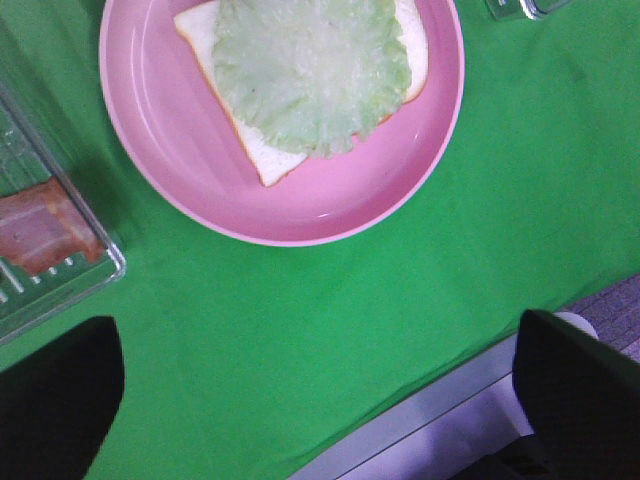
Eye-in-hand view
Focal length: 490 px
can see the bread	yes
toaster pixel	not in this picture
